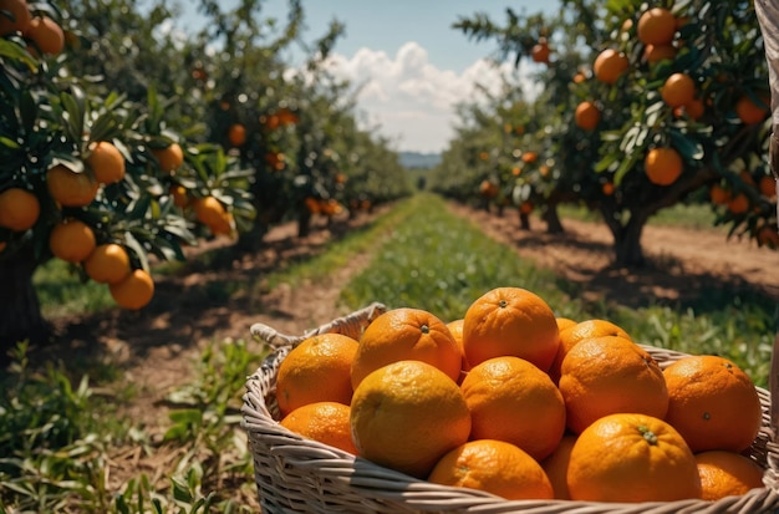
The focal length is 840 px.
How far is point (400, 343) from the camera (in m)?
0.646
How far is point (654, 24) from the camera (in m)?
1.191
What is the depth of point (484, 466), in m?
0.551
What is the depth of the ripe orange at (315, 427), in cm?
62.2
